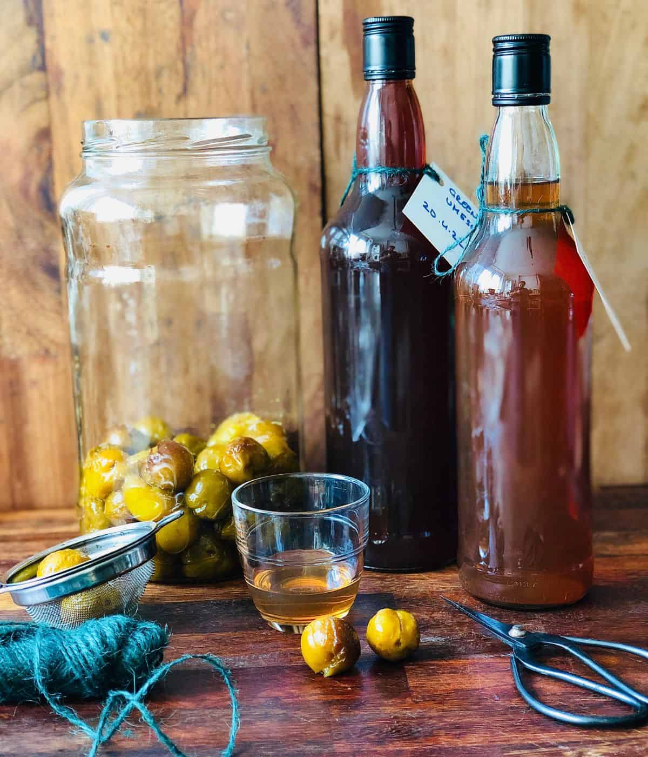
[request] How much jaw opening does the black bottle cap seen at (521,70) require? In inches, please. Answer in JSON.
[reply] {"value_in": 1.1}
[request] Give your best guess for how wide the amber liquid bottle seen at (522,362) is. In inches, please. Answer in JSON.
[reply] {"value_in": 2.6}
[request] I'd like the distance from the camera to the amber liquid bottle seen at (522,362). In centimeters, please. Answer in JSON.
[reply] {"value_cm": 70.4}
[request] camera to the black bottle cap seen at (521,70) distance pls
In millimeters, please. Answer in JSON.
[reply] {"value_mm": 676}
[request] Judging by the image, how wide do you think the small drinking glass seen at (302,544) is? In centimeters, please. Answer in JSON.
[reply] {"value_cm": 6.6}
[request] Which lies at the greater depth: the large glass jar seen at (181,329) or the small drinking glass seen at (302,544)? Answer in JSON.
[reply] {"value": "large glass jar"}
